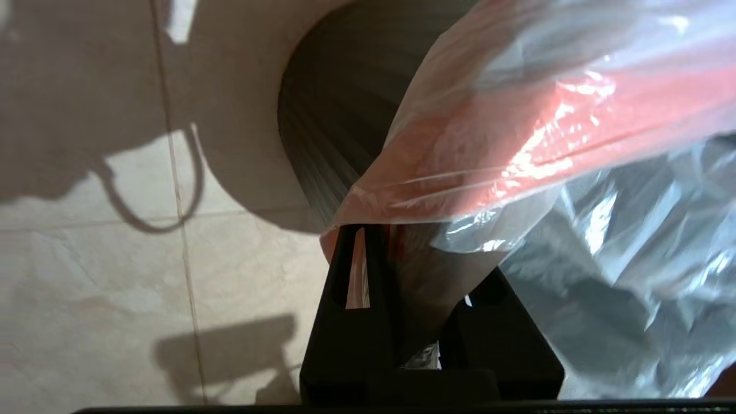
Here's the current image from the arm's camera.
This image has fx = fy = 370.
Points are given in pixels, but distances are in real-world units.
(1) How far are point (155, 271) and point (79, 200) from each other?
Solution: About 89 mm apart.
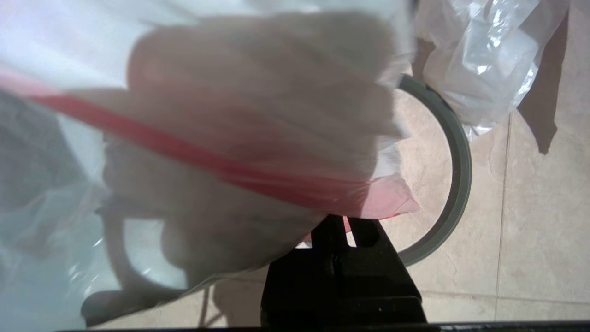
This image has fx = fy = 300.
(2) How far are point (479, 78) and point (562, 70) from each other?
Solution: About 221 mm apart.
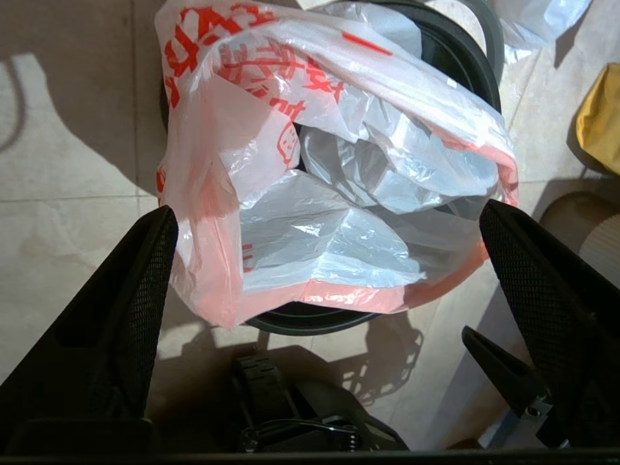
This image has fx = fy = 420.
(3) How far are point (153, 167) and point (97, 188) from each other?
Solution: About 68 mm apart.
